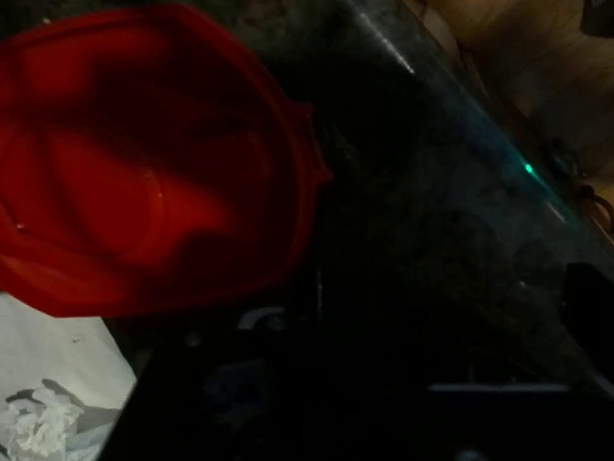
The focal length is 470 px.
> What's the distance from my viewpoint to the spot at pixel <101, 95>? Tell me briefly.
It's roughly 214 millimeters from the lens.
> How far is the spot at pixel <100, 89> from me, looking through this camera? Tell me briefly.
Its depth is about 213 millimeters.
> what is distance between the spot at pixel <122, 265> and the spot at pixel <282, 202>
Tell me briefly.
About 91 millimeters, straight-line.
> Determine whether the spot at pixel <282, 202> or the spot at pixel <122, 265> is closer to the camera. Tell me briefly.
Looks like the spot at pixel <282, 202>.
> Quick one: depth of the spot at pixel <119, 43>? Tell me briefly.
200 millimeters, roughly.
> What is the direct line distance between the spot at pixel <254, 22> and the spot at pixel <119, 43>? Tell me briefly.
Estimated: 55 millimeters.
